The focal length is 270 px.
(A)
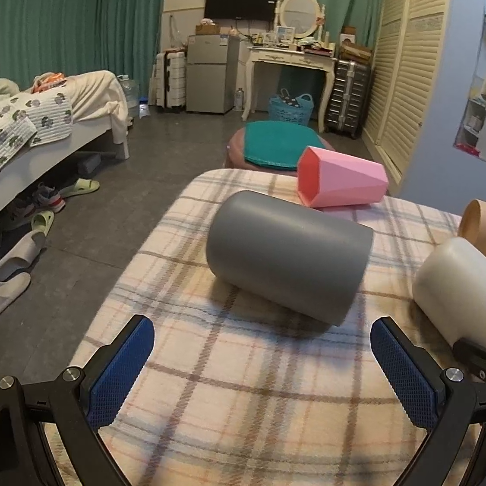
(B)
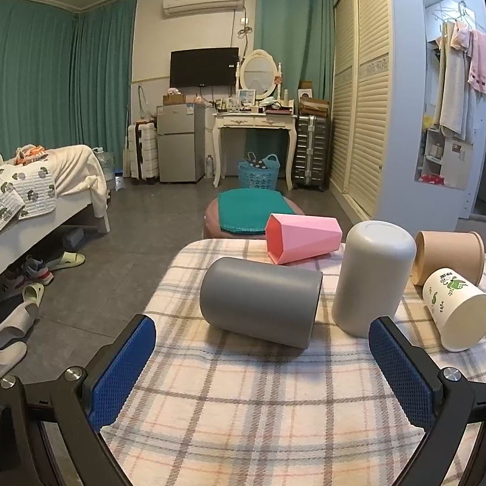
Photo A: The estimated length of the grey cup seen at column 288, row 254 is 98 millimetres.
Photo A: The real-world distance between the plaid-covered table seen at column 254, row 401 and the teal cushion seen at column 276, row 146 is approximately 511 millimetres.
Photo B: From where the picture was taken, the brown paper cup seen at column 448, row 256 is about 268 millimetres away.
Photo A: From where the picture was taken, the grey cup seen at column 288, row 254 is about 153 millimetres away.
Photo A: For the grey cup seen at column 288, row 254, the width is 64 millimetres.
